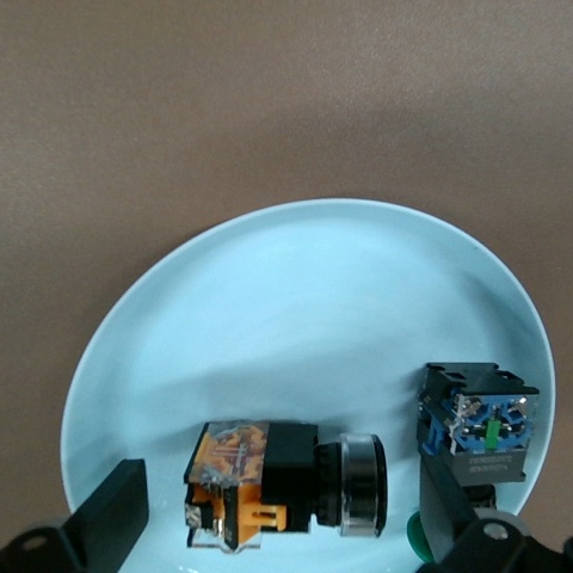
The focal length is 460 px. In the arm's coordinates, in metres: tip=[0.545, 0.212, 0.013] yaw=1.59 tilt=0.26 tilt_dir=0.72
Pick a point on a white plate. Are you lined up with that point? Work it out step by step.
White plate: at (305, 310)
Going straight down, the gripper lands at: (286, 466)
Error right in the picture ≈ 0.012 m
Error up in the picture ≈ 0.051 m
Picture right, in the arm's axes = (cos(yaw), sin(yaw)) = (cos(1.59), sin(1.59)) = (-0.019, 1.000)
Picture up, in the arm's axes = (-sin(yaw), cos(yaw)) = (-1.000, -0.019)
Move = error right × picture right + error up × picture up = 0.012 × (-0.019, 1.000) + 0.051 × (-1.000, -0.019) = (-0.051, 0.011) m
New position = tip + move = (0.545, 0.212) + (-0.051, 0.011) = (0.494, 0.223) m
Length of the move = √((-0.051)² + 0.011²) = 0.052 m
Lined up (within 0.02 m)? 0.052 ≥ 0.02, so no
